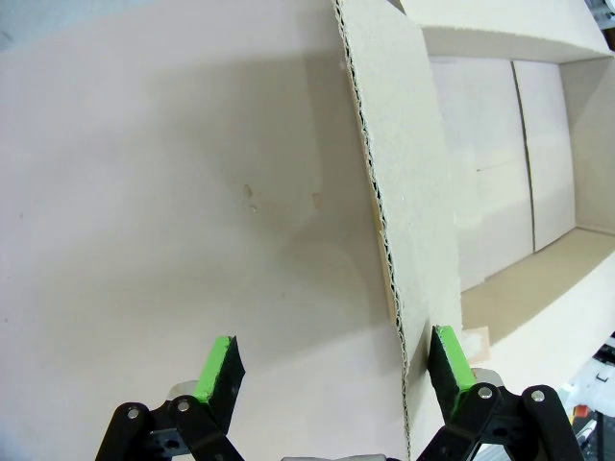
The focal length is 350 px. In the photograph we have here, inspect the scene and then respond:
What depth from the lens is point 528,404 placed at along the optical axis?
8.5 cm

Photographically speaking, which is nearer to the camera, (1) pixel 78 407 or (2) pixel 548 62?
(1) pixel 78 407

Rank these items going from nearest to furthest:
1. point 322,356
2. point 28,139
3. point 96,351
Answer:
point 28,139
point 96,351
point 322,356

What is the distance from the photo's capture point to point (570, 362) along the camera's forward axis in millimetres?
315

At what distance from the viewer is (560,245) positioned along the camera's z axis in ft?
1.273

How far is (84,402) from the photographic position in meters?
0.247

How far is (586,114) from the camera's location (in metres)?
0.348

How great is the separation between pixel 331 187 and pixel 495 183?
19.7cm

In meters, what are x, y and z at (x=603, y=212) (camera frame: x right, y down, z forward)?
(0.405, -0.049, 0.366)

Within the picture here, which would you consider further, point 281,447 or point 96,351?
point 281,447

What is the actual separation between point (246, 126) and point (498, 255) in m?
0.307

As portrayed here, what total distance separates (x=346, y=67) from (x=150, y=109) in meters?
0.165

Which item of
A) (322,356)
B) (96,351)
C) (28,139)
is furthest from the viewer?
(322,356)

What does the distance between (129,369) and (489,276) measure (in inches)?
15.15

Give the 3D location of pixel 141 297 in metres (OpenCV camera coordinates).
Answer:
(-0.138, 0.039, 0.252)

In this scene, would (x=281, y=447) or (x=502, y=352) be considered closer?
(x=502, y=352)

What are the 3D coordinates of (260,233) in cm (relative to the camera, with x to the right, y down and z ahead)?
(-4.3, -1.1, 27.6)

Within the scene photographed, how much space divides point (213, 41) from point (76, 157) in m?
0.139

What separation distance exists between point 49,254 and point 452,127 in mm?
380

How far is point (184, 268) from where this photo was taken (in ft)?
0.853

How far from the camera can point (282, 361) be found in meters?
0.304

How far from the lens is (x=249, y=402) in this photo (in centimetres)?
30.2

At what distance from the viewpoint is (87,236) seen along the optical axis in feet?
0.751
